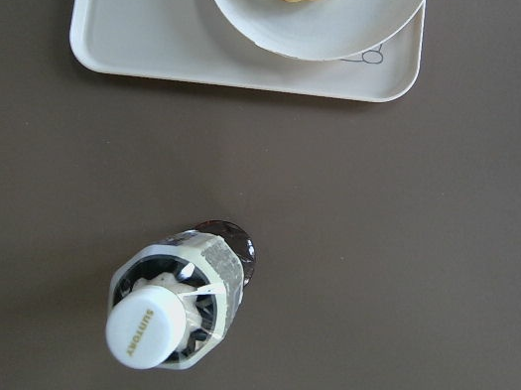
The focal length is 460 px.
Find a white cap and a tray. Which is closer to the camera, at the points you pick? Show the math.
White cap: pixel (146, 323), depth ≈ 18.5 cm
Tray: pixel (148, 20), depth ≈ 41.6 cm
Comparison: 18.5 < 41.6
Closer to the camera: white cap
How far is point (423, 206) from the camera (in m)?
0.392
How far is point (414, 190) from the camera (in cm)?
39.4
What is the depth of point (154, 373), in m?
0.392
